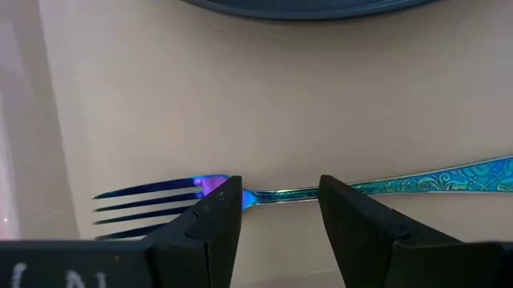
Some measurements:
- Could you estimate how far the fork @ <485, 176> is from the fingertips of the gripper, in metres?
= 0.085
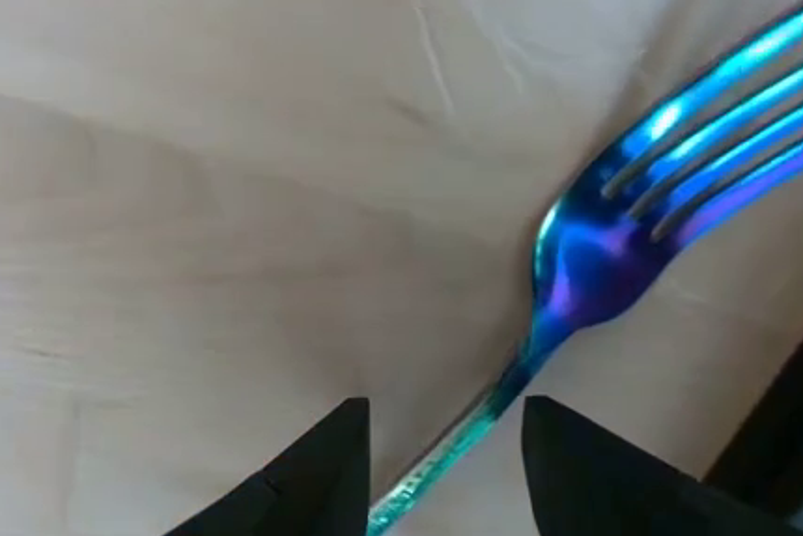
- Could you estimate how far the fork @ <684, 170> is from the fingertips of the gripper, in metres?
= 0.057
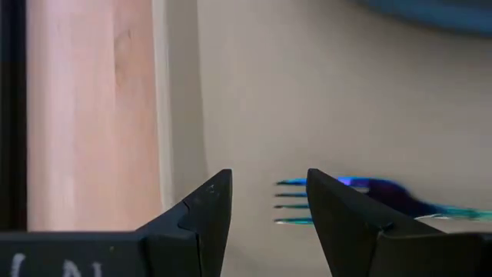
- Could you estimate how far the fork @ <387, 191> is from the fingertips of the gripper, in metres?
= 0.065
